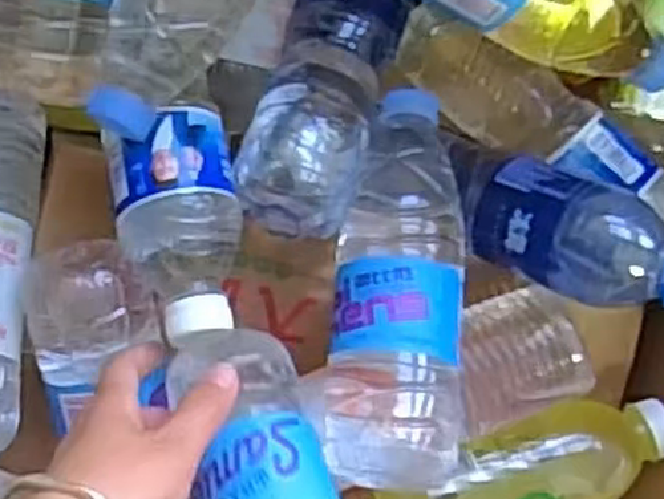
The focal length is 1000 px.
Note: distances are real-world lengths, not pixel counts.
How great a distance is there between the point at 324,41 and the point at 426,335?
0.168 meters

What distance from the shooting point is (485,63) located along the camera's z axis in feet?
1.914

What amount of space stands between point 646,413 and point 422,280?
0.172 metres

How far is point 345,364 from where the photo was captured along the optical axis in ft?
1.692

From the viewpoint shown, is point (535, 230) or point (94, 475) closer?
point (94, 475)

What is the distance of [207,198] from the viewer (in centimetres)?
48.3

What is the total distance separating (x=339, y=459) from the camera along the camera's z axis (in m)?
0.497

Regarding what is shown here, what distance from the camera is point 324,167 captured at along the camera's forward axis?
0.513 meters

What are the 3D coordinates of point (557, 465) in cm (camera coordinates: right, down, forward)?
(11.6, 11.2, 56.4)

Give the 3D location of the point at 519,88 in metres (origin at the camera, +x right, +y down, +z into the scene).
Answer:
(0.105, -0.092, 0.575)

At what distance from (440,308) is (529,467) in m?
0.114

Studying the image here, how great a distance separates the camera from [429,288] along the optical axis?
1.658 ft

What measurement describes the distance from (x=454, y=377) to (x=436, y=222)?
0.079 meters

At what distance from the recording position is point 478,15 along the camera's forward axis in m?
0.529

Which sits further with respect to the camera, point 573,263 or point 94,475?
point 573,263

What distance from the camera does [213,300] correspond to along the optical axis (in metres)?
0.477

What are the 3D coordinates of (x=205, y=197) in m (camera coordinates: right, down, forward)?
(-0.062, -0.026, 0.482)

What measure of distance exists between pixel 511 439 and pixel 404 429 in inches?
3.64

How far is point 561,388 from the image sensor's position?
22.30 inches

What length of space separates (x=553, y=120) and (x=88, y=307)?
0.281 metres
